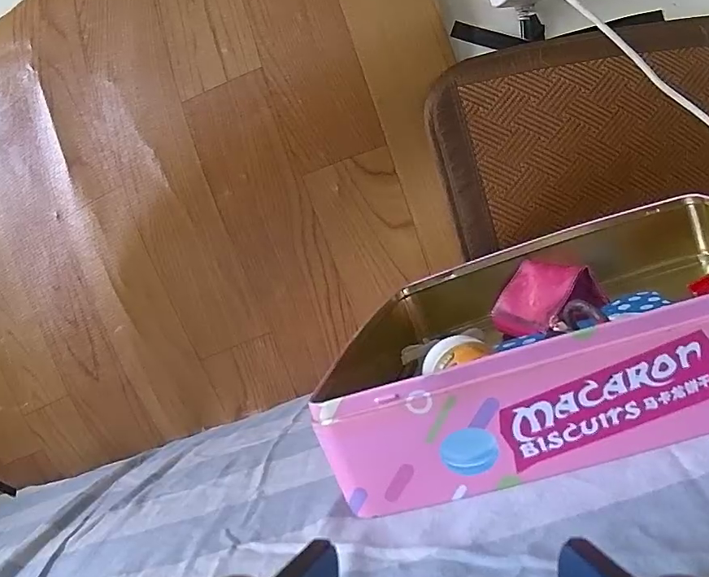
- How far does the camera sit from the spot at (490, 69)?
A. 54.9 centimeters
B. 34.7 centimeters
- A. 54.9 centimeters
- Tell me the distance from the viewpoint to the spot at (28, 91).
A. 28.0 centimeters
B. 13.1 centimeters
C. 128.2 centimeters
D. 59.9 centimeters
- D. 59.9 centimeters
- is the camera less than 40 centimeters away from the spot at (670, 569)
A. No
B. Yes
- B. Yes
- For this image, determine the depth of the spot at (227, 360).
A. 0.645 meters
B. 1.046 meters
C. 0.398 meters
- A. 0.645 meters
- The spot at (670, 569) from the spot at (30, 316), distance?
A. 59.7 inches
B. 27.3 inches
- B. 27.3 inches
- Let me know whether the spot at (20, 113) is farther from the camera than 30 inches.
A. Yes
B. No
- B. No
